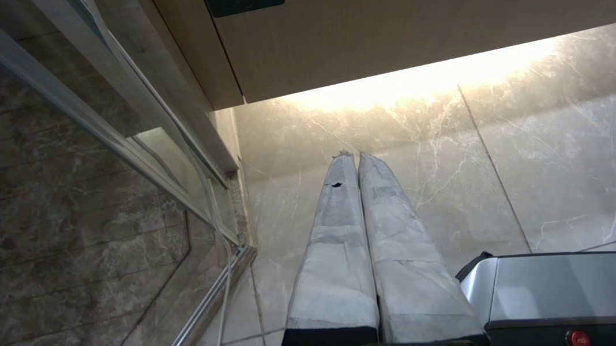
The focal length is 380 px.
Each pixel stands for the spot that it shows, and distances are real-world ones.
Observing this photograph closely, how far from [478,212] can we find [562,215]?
179mm

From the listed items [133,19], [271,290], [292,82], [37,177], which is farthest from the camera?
[37,177]

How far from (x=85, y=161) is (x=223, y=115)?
0.360m

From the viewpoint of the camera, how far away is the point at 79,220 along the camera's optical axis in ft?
2.631

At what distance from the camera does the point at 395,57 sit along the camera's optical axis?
0.653 meters

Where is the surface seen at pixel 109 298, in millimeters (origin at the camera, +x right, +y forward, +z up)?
(-385, 726, -246)

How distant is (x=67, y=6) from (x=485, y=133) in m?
0.816

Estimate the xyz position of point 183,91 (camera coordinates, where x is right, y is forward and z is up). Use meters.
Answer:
(-0.176, 0.537, 0.114)

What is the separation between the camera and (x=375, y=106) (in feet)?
2.939

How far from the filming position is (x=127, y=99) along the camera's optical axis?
380 millimetres

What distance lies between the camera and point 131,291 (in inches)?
28.71

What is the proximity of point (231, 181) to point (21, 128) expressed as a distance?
0.537 m

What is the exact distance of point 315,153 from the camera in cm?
86.0

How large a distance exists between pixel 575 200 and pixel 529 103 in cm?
25.3

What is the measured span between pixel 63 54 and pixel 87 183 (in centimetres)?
63.5

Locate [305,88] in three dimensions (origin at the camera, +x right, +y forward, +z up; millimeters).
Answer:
(-3, 683, 153)

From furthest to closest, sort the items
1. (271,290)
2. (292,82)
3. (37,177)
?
(37,177) > (271,290) > (292,82)

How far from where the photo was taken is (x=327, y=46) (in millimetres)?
593

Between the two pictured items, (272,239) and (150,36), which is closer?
(150,36)

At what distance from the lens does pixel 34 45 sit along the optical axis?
0.257 metres

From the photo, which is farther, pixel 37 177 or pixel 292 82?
pixel 37 177

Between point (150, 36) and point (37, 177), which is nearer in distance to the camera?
point (150, 36)

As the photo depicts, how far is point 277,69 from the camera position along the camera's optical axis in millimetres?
618
